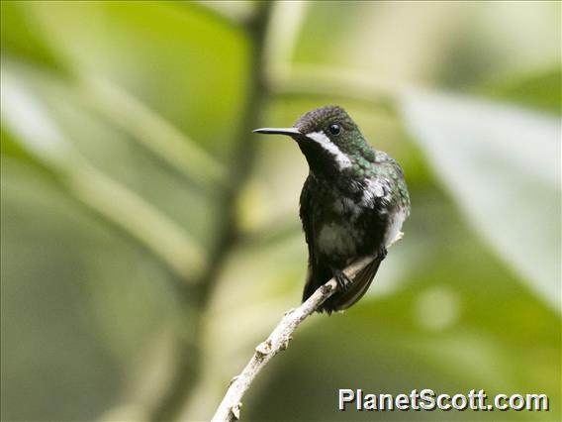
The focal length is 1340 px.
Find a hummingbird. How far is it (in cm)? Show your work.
Position in the image: (344, 203)
Endpoints: (334, 106), (354, 302)
Size in pixels = √((354 - 334)² + (302 - 106)²) = 197 px
Actual size ≈ 5.5 cm
Distance from the camera = focal length × actual size / size in pixels = 1340 × 5.5 / 197 = 37.4 cm
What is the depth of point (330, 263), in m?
0.377
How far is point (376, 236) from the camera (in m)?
0.375
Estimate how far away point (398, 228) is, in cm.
37.4
